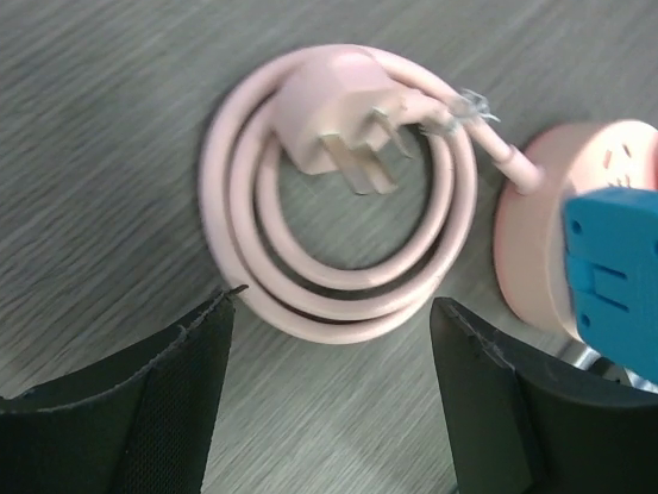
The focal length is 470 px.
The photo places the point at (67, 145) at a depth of 127 mm.
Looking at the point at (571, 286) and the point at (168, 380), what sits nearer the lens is the point at (168, 380).
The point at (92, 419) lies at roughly 64 mm from the camera.
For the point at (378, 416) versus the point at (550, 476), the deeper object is the point at (378, 416).
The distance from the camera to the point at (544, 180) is 188 mm.
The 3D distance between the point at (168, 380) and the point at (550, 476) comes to 70 mm.
